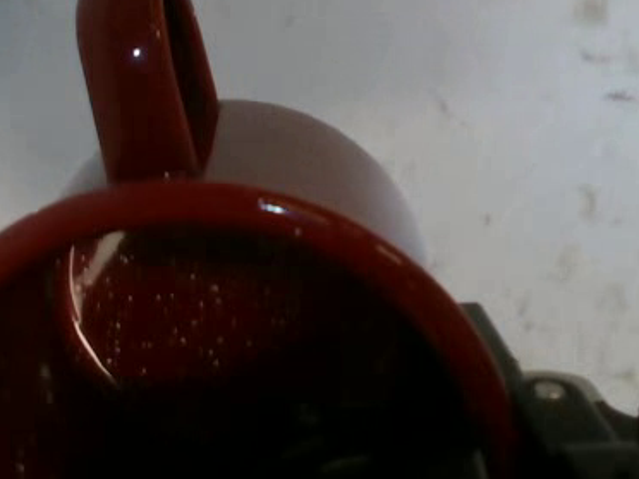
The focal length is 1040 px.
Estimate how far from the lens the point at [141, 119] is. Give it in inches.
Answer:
Around 5.3 inches.
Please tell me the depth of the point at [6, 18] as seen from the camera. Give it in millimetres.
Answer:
Approximately 322 millimetres.
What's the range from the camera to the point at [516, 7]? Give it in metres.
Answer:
Somewhere near 0.309 metres.
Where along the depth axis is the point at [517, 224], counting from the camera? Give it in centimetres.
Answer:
31.0 centimetres from the camera.
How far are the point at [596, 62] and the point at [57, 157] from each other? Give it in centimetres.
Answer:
The distance is about 16.5 centimetres.
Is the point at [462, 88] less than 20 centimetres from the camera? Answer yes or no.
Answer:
no
